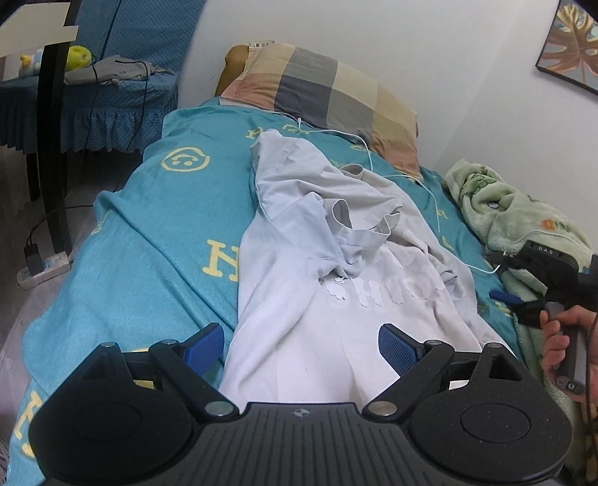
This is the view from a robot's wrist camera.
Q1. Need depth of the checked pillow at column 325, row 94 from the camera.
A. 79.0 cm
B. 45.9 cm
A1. A. 79.0 cm

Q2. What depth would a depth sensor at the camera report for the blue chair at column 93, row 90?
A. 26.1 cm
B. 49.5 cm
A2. B. 49.5 cm

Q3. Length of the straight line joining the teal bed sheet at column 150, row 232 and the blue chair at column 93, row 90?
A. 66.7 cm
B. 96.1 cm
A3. A. 66.7 cm

